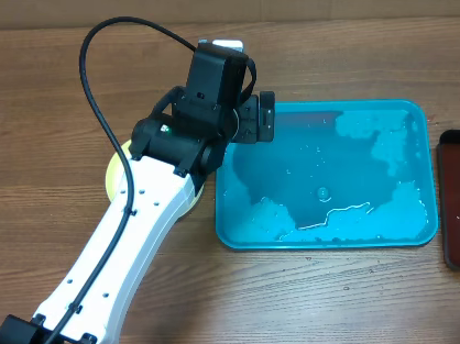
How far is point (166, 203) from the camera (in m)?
0.47
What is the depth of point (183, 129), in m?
0.50
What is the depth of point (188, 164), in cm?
48.2
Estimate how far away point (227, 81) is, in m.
0.55
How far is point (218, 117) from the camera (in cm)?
53.9
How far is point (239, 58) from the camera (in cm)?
54.3
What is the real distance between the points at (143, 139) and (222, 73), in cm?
10.9
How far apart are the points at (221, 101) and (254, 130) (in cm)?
12.2
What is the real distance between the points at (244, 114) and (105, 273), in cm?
31.0
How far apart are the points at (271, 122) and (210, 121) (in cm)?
15.9
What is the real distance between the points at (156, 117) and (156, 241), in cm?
12.7
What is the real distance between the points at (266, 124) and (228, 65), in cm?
16.3
